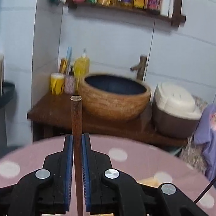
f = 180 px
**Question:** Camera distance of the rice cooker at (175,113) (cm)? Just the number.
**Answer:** 74.0

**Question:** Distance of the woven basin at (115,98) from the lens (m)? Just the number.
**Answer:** 0.785

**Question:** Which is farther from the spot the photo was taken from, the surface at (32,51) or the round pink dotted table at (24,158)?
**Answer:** surface at (32,51)

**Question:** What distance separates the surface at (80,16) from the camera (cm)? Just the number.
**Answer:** 103.2

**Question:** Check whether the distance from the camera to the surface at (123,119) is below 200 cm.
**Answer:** Yes.

